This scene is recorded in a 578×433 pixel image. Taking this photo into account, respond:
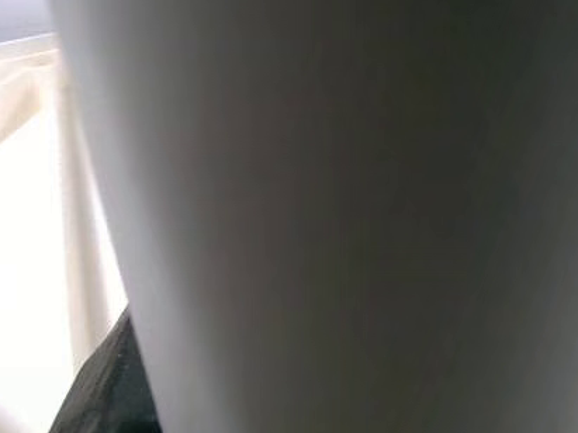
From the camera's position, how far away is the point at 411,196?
0.04m

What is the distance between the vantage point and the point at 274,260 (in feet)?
0.16

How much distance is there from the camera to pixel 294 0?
0.04 m

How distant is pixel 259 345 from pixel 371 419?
0.01 metres

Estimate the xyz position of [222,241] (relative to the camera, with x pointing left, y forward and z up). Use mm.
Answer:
(6, 51, -2)

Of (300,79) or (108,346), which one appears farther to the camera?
(108,346)

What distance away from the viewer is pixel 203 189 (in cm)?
4.9

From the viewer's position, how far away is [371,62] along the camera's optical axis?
0.04 metres

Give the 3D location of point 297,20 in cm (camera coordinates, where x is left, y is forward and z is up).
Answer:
(-0.1, 4.1, 1.5)

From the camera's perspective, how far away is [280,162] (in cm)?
4.6

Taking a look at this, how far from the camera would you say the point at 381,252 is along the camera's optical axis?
1.85 inches

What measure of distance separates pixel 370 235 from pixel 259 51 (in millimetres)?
17

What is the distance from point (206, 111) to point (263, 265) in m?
0.01

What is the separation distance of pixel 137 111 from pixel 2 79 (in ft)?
1.15

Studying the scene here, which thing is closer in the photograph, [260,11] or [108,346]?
[260,11]

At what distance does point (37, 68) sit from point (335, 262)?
0.35 m

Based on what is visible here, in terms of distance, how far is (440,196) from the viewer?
0.145ft

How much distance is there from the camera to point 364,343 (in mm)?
51

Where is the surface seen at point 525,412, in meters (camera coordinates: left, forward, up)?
(-0.023, 0.056, -0.019)
